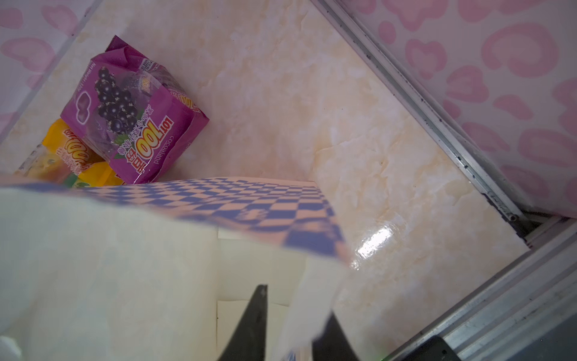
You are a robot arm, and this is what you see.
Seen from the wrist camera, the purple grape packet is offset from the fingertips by 7.8 inches left.
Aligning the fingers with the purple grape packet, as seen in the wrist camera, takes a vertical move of 1.8 inches up.
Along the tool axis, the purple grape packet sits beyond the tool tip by 8.3 inches.
